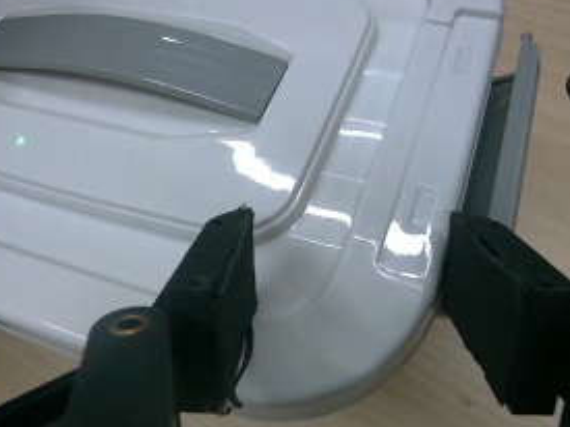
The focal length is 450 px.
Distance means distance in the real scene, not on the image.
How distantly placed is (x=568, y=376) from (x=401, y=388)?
15.5cm

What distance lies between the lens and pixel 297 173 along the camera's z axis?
0.13 meters

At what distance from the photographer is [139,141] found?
15.9 centimetres

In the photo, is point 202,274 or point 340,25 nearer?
point 202,274

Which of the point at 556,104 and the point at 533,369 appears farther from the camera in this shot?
the point at 556,104

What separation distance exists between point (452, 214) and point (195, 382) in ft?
0.21

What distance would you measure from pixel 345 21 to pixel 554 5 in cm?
24.0

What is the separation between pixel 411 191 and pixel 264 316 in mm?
49

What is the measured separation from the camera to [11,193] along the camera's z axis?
147 mm

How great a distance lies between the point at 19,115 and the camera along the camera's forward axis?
0.17 m

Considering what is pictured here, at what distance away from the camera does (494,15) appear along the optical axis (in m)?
0.16

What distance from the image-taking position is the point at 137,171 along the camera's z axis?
149mm

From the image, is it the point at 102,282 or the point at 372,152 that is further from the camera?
the point at 372,152

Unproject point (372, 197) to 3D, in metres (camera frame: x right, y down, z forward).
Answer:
(0.023, -0.004, 0.118)

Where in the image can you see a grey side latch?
[504,144]

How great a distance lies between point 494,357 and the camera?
0.251 ft

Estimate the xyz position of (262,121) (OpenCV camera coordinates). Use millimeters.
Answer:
(-8, -32, 155)

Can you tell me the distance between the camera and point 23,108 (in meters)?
0.17
